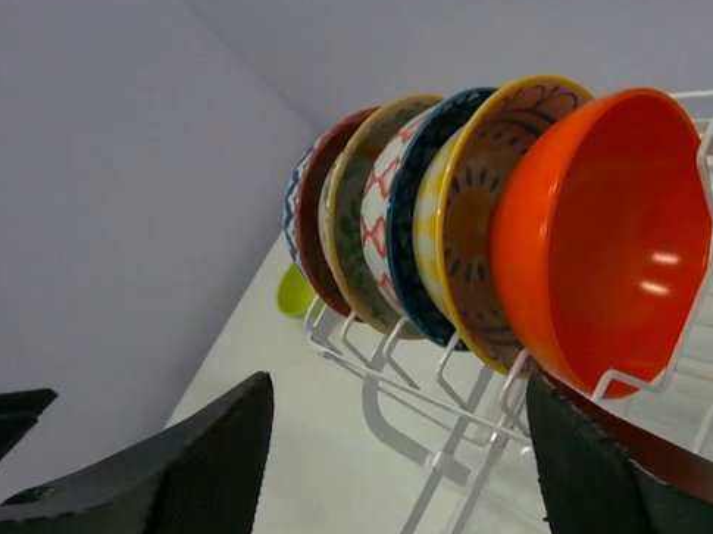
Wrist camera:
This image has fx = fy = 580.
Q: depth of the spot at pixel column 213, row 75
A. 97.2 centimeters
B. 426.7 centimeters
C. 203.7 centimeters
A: A
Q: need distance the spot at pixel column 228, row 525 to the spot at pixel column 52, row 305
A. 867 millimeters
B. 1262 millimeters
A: A
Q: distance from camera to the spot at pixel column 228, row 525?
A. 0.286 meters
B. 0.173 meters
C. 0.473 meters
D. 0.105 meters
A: D
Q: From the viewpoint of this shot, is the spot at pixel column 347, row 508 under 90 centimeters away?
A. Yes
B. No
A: A
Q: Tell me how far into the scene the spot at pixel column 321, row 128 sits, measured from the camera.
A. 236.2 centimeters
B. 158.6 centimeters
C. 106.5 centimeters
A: C
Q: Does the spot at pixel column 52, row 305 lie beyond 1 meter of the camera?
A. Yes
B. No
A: B
